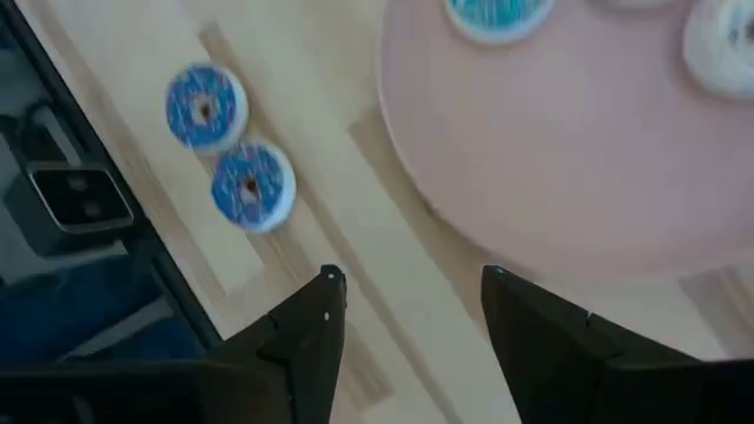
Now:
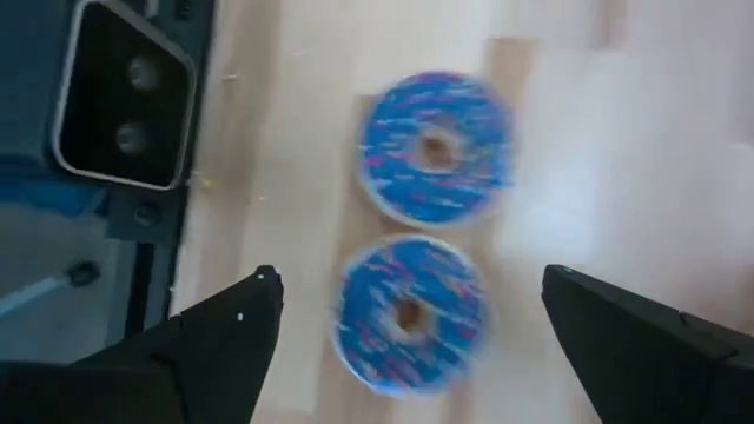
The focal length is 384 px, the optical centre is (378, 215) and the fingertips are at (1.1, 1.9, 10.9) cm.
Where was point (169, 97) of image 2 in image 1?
[98, 185]
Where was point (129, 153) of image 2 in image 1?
[95, 215]
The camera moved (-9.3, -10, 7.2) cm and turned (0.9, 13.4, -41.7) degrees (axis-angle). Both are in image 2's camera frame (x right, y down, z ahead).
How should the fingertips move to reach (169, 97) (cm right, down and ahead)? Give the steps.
Match in image 1: (98, 185)
Lens distortion: small
Corrected for the turn = (98, 185) rotated by (-0.9, -13.4, 41.7) degrees = (58, -66)
Parallax in y = -66 − 97 = -163 px
Pixels from centre = -66 − 215 = -281 px
Depth = (focal length × move down − pixels from centre × move ahead) ÷ parallax = (384 × (-10) − (-281) × 7.2) ÷ (-163) = (-3840 − (-2023.2)) ÷ (-163) = -1816.8 ÷ (-163) = 11.1 cm
Right of the camera = (x − centre x) × depth ÷ focal length = (169 − 378) × 11.1 ÷ 384 = -6.0 cm
Down from the camera = (y − centre y) × depth ÷ focal length = (97 − 215) × 11.1 ÷ 384 = -3.4 cm
From the fingertips = (right, down, depth) − fingertips = (-6.0, -3.4, 11.1) − (1.1, 1.9, 10.9) = (-7.1, -5.3, 0.2) cm
Is that point where the fingertips would close? no
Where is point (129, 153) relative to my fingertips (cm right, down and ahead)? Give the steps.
Match in image 1: (95, 215)
Lens distortion: small
Corrected for the turn = (95, 215) rotated by (-0.9, -13.4, 41.7) degrees = (28, -44)
Parallax in y = -44 − 153 = -197 px
Pixels from centre = -44 − 215 = -259 px
Depth = (focal length × move down − pixels from centre × move ahead) ÷ parallax = (384 × (-10) − (-259) × 7.2) ÷ (-197) = (-3840 − (-1864.8)) ÷ (-197) = -1975.2 ÷ (-197) = 10.0 cm
Right of the camera = (x − centre x) × depth ÷ focal length = (129 − 378) × 10.0 ÷ 384 = -6.5 cm
Down from the camera = (y − centre y) × depth ÷ focal length = (153 − 215) × 10.0 ÷ 384 = -1.6 cm
From the fingertips = (right, down, depth) − fingertips = (-6.5, -1.6, 10.0) − (1.1, 1.9, 10.9) = (-7.6, -3.5, -0.9) cm
Is that point where the fingertips would close? no
